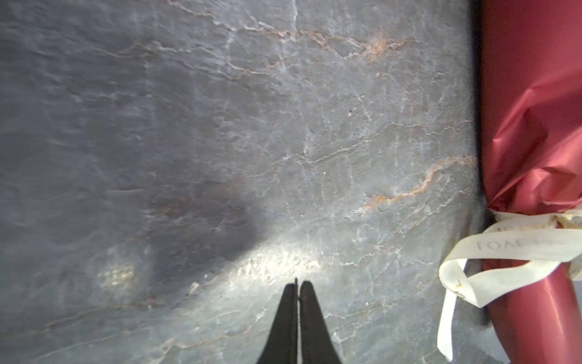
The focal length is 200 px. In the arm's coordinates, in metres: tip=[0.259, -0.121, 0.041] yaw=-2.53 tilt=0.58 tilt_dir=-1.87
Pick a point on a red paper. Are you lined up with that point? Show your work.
Red paper: pixel (529, 126)
Where the gripper would land: (268, 265)
Offset right in the image ≈ 0.217 m
Offset up in the image ≈ 0.081 m
Image right, in the arm's axes = (cos(yaw), sin(yaw)) = (cos(-2.53), sin(-2.53)) = (-0.819, -0.574)
Image up, in the arm's axes = (-sin(yaw), cos(yaw)) = (0.574, -0.819)
Move = offset right * image right + offset up * image up = 0.217 * (-0.819, -0.574) + 0.081 * (0.574, -0.819) = (-0.131, -0.191) m
New position = tip + move = (0.259, -0.121) + (-0.131, -0.191) = (0.128, -0.312) m
Distance to move = sqrt((-0.131)^2 + (-0.191)^2) = 0.232 m
Lined up (within 0.02 m)? 0.232 >= 0.02, so no
